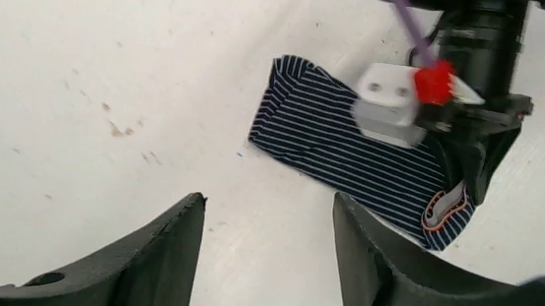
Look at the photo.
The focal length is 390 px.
| tool tip to the striped cloth located at (303, 127) along axis | 180 millimeters |
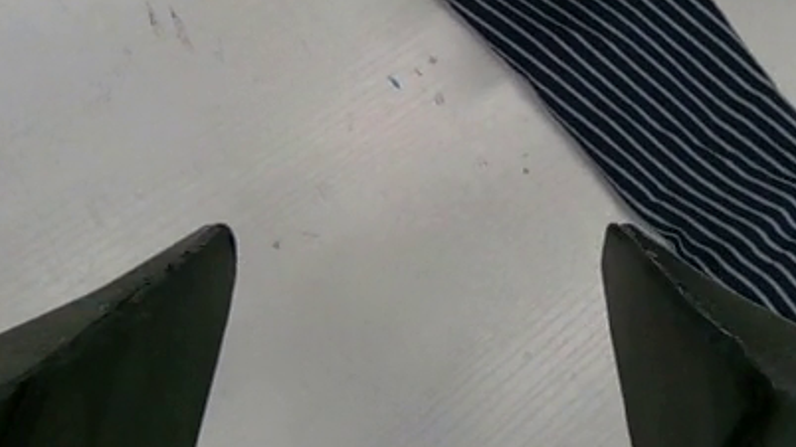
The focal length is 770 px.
| tool tip to the striped cloth located at (630, 54) along axis | 152 millimeters |
